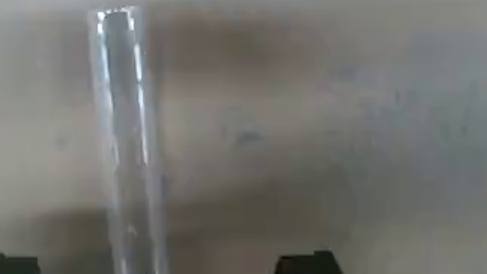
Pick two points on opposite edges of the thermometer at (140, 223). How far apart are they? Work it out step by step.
Physical span ≈ 1.8 cm
Endpoints: (108, 227), (160, 221)
Apparent span = √((160 − 108)² + (227 − 221)²) = 52 px
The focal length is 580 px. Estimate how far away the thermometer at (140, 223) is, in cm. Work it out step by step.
Distance from the camera = focal length × physical span ÷ apparent span = 580 × 1.8 ÷ 52 = 20.1 cm
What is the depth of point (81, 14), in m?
0.19
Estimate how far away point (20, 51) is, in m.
0.19
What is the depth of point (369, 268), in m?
0.20
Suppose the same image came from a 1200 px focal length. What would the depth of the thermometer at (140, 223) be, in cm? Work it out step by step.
Distance from the camera = focal length × physical span ÷ apparent span = 1200 × 1.8 ÷ 52 = 41.5 cm
